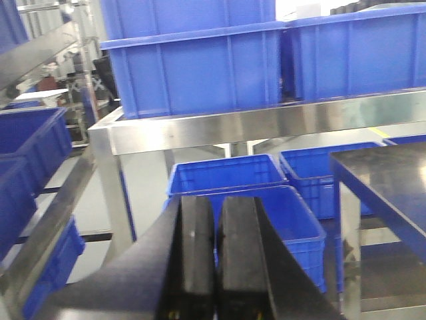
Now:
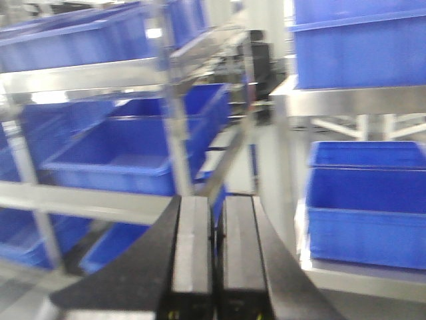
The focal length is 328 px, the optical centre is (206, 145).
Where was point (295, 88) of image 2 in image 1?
[119, 118]
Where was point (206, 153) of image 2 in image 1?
[37, 199]
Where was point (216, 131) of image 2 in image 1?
[55, 167]
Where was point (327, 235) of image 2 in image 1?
hidden
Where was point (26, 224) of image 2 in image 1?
out of view
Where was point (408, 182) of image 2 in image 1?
[263, 200]
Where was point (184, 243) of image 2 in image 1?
moved
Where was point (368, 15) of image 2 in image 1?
[189, 30]
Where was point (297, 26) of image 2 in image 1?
[108, 42]
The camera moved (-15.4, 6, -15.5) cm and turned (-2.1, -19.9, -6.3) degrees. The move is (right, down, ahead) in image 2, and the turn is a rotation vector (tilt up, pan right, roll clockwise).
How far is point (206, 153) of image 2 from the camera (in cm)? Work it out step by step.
In image 1: (37, 199)
Lens distortion: small
Without the rotation = (37, 199) rotated by (2.1, 19.9, 6.3) degrees = (160, 171)
Disparity in x = 160 - 206 = -46 px
Pixels from centre = 160 - 206 = -46 px
Depth = (focal length · move right - pixels from centre · move ahead) / disparity = (328 · (-15.4) - (-46) · (-15.5)) / (-46) = (-5051.2 - 713) / (-46) = -5764.2 / (-46) = 125.3 cm
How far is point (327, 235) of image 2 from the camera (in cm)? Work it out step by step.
In image 1: hidden, so can't triangulate
Depth by eye ≈ 93.3 cm
